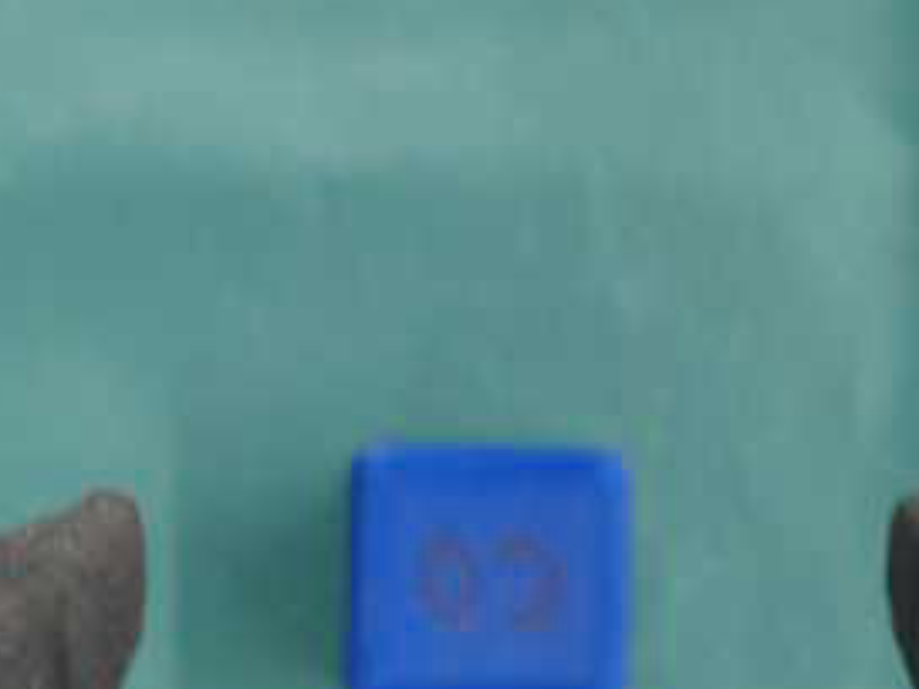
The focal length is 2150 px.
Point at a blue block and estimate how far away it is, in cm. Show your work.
Position in the image: (491, 582)
Edges: (350, 579), (631, 585)
Apparent size = √((631 − 350)² + (585 − 579)²) = 281 px
Real size ≈ 3.9 cm
Depth = focal length × real size ÷ apparent size = 2150 × 3.9 ÷ 281 = 29.8 cm
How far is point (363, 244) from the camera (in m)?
0.35
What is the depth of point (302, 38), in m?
0.35
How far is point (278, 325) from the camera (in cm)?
34.5
